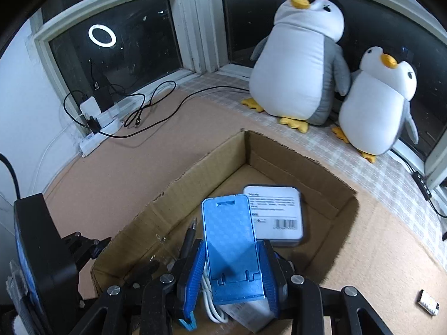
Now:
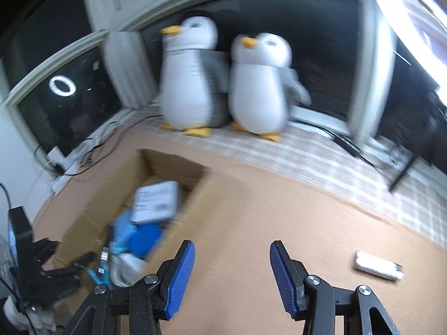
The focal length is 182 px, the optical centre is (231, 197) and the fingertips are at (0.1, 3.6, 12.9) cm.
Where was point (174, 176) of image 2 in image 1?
[289, 180]
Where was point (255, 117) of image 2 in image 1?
[369, 136]
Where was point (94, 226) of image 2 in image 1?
[161, 225]
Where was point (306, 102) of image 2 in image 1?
[415, 140]
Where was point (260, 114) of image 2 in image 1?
[376, 135]
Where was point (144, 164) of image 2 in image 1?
[244, 150]
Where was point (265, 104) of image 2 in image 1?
[383, 128]
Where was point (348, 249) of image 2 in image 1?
[416, 286]
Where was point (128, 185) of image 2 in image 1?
[219, 175]
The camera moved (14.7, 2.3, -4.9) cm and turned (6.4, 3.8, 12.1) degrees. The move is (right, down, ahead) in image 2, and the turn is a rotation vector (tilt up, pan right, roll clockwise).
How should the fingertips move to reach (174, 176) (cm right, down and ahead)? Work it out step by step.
Match in image 1: (289, 180)
Lens distortion: small
With the camera's turn undone = (289, 180) rotated by (-6.4, -3.8, -12.1) degrees = (273, 190)
Parallax in x = 273 − 174 = 99 px
Pixels from centre = 273 − 231 = 42 px
Depth = (focal length × move right − pixels from centre × move ahead) ÷ parallax = (182 × 14.7 − 42 × (-4.9)) ÷ 99 = (2675.4 − (-205.8)) ÷ 99 = 2881.2 ÷ 99 = 29.1 cm
Right of the camera ≈ -9.6 cm
Down from the camera ≈ -3.5 cm
From the fingertips = (right, down, depth) − fingertips = (-9.6, -3.5, 29.1) − (0.1, 3.6, 12.9) = (-9.7, -7.1, 16.2) cm
Between the fingers? no
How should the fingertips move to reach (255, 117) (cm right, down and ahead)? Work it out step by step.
Match in image 1: (369, 136)
Lens distortion: too large to triangulate
Depth ≈ 30.6 cm
Right of the camera ≈ 4.4 cm
Down from the camera ≈ -14.7 cm
From the fingertips = (right, down, depth) − fingertips = (4.4, -14.7, 30.6) − (0.1, 3.6, 12.9) = (4.3, -18.3, 17.7) cm
Between the fingers? no
